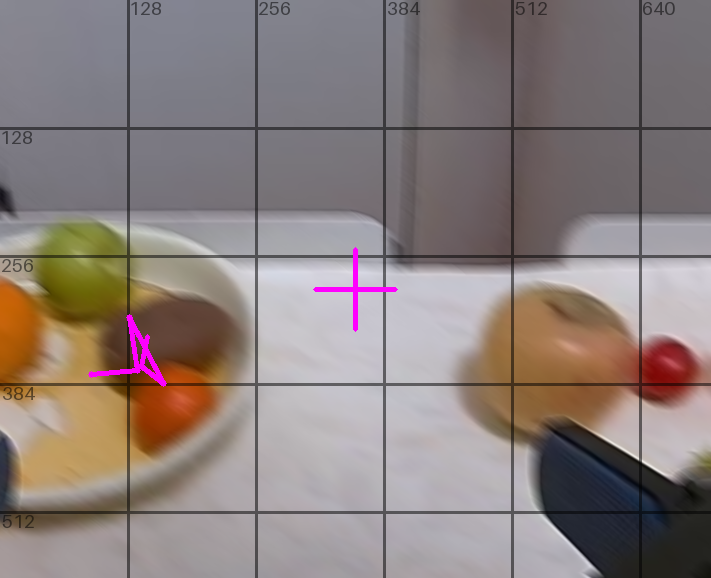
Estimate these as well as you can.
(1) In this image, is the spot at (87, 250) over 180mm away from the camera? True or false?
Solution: True
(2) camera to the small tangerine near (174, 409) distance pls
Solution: 339mm
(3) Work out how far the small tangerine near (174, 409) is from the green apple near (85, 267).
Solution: 110mm
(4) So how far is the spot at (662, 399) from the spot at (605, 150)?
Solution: 596mm
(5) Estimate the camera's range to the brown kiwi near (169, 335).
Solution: 372mm
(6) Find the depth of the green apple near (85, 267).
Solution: 405mm
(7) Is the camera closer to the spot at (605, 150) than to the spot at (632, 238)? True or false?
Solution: False
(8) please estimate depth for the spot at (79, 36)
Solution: 1249mm
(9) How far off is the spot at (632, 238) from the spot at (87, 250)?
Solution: 310mm
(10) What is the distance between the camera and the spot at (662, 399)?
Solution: 389mm
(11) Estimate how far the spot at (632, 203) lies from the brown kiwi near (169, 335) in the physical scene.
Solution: 618mm
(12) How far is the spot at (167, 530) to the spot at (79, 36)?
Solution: 1122mm
